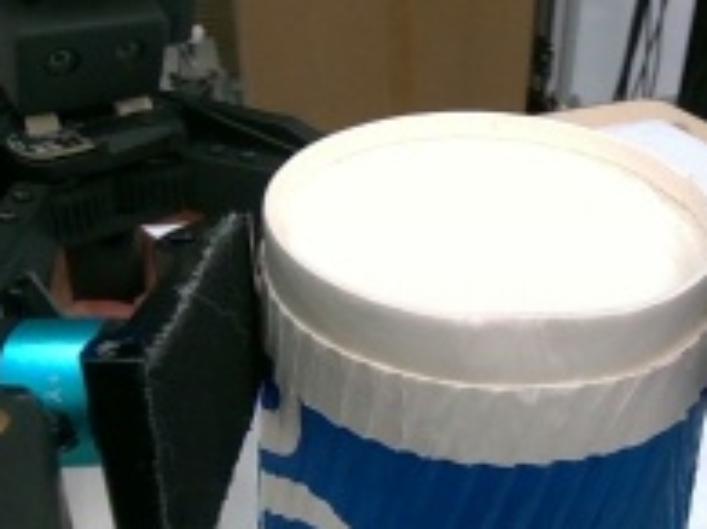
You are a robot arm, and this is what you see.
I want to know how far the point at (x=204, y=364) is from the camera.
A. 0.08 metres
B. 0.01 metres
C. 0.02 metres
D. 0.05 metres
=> A
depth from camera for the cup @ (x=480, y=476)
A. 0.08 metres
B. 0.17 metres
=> A
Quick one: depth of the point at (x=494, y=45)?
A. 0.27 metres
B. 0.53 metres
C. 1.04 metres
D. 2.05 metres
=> D
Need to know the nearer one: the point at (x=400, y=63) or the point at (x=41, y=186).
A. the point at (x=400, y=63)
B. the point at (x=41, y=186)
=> B
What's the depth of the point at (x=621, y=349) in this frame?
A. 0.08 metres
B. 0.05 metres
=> A
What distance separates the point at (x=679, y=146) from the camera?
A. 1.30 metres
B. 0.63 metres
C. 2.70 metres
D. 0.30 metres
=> B
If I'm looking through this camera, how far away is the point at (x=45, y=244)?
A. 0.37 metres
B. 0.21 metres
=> B
